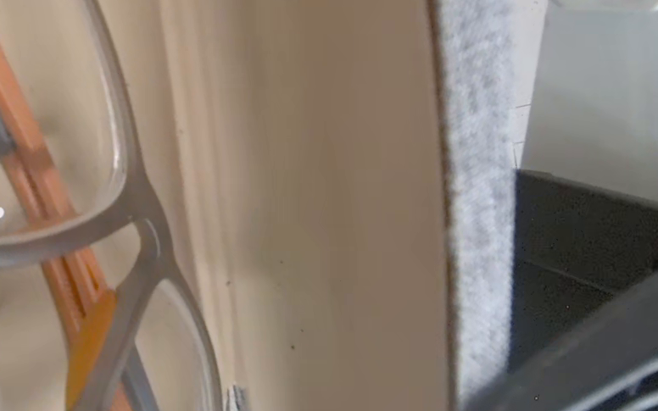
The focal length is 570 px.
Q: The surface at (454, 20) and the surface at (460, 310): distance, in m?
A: About 0.039 meters
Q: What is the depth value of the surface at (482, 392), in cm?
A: About 9.9 centimeters
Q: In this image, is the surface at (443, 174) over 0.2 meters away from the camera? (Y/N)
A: N
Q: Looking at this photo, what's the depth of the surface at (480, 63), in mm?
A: About 78 millimeters
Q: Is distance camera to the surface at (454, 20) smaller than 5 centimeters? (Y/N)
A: N
